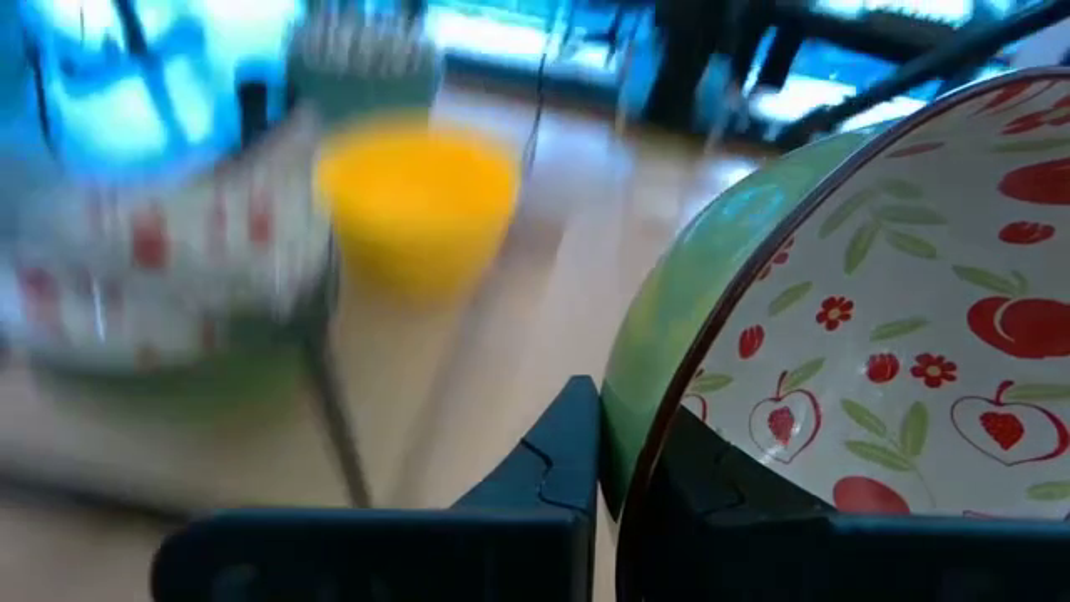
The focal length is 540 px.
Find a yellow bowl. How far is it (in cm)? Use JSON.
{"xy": [418, 181], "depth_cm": 36.4}
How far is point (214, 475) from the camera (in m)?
0.260
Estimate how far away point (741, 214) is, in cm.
8.4
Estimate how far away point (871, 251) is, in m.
0.127
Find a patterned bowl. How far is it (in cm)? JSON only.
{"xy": [848, 318], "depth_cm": 13.6}
